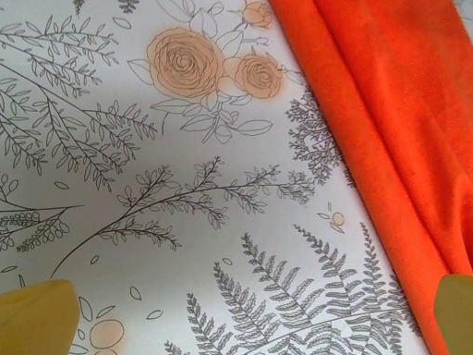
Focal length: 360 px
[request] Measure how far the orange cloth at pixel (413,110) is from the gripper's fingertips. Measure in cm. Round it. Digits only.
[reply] 17
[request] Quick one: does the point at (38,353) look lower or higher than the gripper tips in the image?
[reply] lower
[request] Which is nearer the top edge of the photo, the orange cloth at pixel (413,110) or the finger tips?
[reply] the orange cloth at pixel (413,110)
